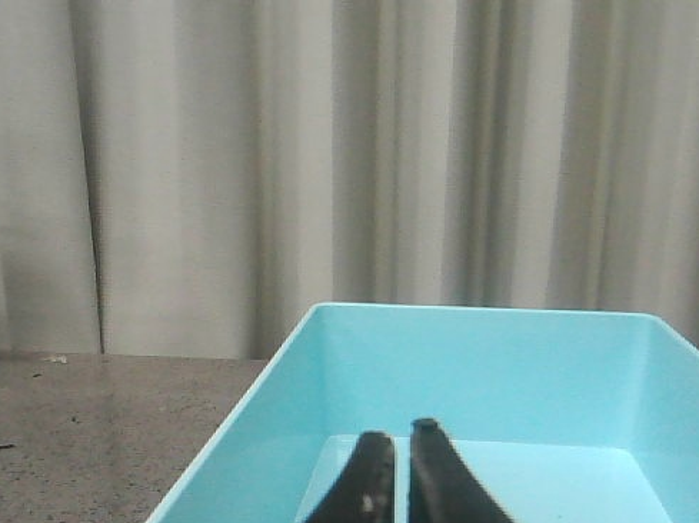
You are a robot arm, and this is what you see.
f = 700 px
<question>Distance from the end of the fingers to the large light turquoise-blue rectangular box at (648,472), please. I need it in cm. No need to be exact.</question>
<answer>37 cm</answer>
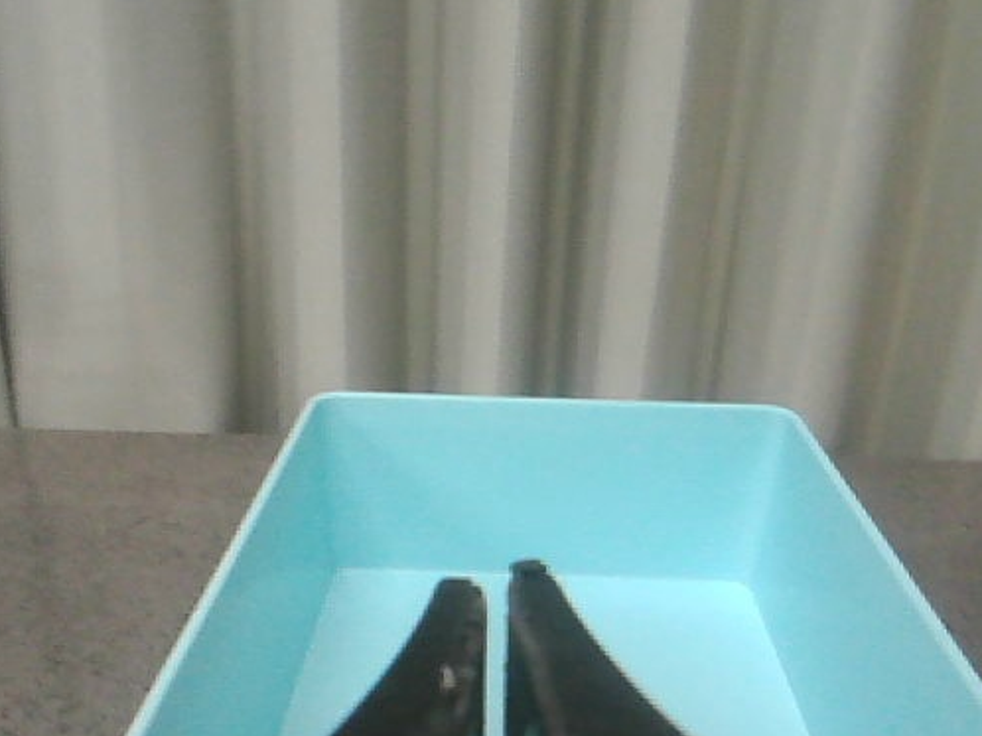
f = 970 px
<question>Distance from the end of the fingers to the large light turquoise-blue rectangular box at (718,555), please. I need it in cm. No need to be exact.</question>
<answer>39 cm</answer>
